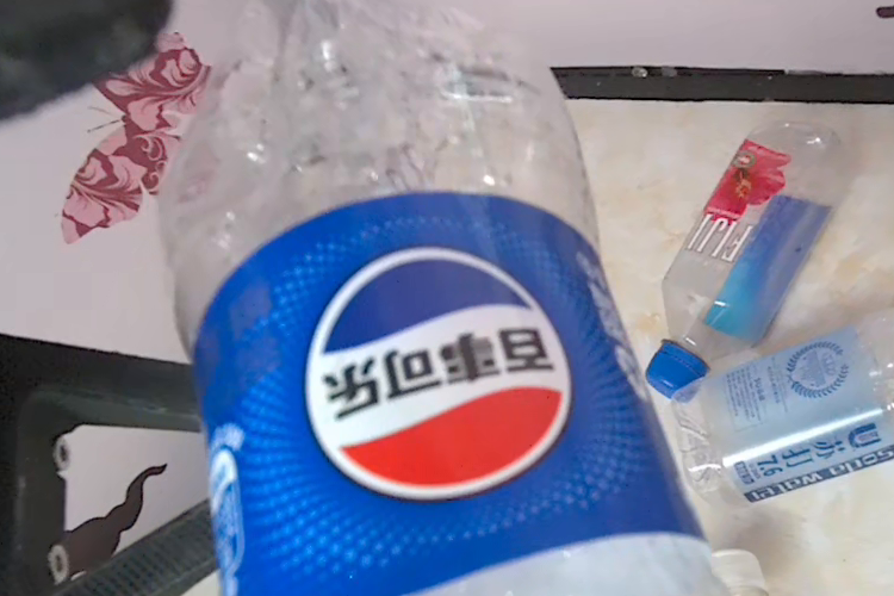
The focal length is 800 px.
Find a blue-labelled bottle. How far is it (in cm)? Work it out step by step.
Position in the image: (845, 402)
Edges: (830, 332), (874, 467)
Apparent span = sqrt((874 - 830)^2 + (467 - 332)^2) = 142 px
Real span ≈ 6.4 cm
Distance from the camera = focal length * real span / apparent span = 800 * 6.4 / 142 = 36.1 cm
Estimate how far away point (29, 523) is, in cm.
14.4
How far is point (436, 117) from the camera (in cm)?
9.6
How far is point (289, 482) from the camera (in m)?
0.077
